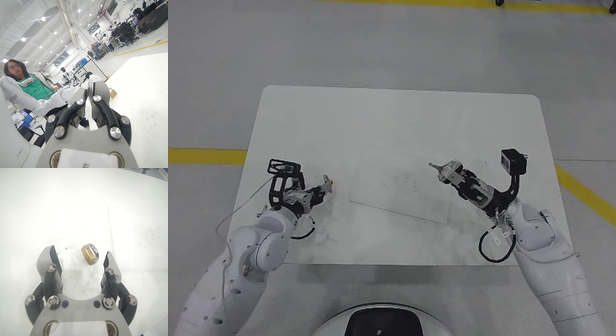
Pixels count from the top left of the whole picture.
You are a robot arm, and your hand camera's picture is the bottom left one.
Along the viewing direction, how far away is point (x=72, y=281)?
Roughly 16.9 centimetres
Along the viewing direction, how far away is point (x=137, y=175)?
Roughly 34.2 centimetres
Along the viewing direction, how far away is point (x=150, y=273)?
Roughly 21.6 centimetres
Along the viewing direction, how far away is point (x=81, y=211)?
Roughly 22.0 centimetres
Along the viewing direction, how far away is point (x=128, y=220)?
Roughly 24.6 centimetres
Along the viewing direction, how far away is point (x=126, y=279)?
Roughly 19.7 centimetres
